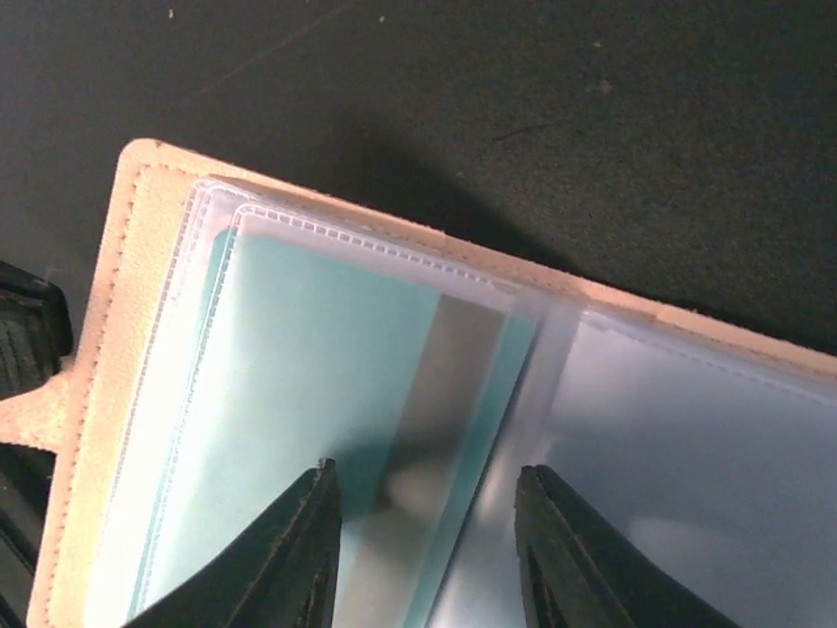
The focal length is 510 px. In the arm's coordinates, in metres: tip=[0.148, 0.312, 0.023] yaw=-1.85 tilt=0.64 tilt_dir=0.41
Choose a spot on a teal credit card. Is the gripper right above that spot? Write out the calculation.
Teal credit card: pixel (330, 359)
Spot straight below the gripper: (428, 493)
Offset right in the image ≈ -0.013 m
Offset up in the image ≈ 0.025 m
Image right, in the arm's axes = (cos(yaw), sin(yaw)) = (cos(-1.85), sin(-1.85)) = (-0.276, -0.961)
Image up, in the arm's axes = (-sin(yaw), cos(yaw)) = (0.961, -0.276)
Move = offset right × image right + offset up × image up = -0.013 × (-0.276, -0.961) + 0.025 × (0.961, -0.276) = (0.028, 0.006) m
Target = tip + move = (0.148, 0.312) + (0.028, 0.006) = (0.176, 0.318) m
Length of the move = √(0.028² + 0.006²) = 0.029 m
Lined up (within 0.02 m)? 0.029 ≥ 0.02, so no
